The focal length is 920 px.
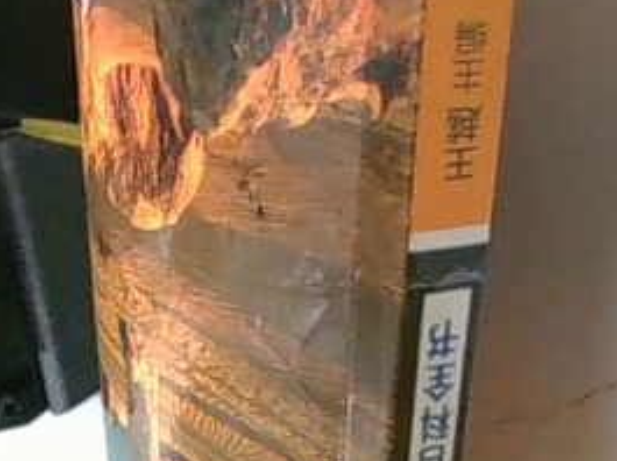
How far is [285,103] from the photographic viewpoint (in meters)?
0.085

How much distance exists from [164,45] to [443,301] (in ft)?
0.145

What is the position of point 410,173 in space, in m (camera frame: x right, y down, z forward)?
(0.008, -0.004, 0.074)

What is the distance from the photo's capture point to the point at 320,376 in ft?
0.291

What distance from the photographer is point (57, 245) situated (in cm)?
18.6

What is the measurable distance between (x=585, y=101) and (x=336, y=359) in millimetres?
86

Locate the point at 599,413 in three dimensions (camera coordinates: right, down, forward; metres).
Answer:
(0.049, 0.031, 0.160)

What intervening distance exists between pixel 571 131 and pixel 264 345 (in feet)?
0.274

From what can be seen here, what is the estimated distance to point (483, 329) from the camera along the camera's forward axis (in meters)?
0.182

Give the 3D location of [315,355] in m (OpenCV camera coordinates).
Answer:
(0.001, 0.012, 0.089)

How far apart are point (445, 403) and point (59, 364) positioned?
12.4 cm

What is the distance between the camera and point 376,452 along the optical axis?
3.32 inches

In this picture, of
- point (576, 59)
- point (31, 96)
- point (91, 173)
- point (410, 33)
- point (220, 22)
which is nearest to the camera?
point (410, 33)

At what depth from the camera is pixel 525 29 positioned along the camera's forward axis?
0.163 meters

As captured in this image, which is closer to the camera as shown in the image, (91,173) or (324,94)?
(324,94)

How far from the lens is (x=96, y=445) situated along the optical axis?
41.2cm

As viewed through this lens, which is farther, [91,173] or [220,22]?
[91,173]

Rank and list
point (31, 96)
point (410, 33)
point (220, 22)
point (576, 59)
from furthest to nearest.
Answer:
1. point (31, 96)
2. point (576, 59)
3. point (220, 22)
4. point (410, 33)

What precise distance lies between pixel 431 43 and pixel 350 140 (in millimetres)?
12

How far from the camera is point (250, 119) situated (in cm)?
9.0

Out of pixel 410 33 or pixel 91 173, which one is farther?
pixel 91 173

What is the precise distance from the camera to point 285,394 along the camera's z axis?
0.309ft

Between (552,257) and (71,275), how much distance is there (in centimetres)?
9.5
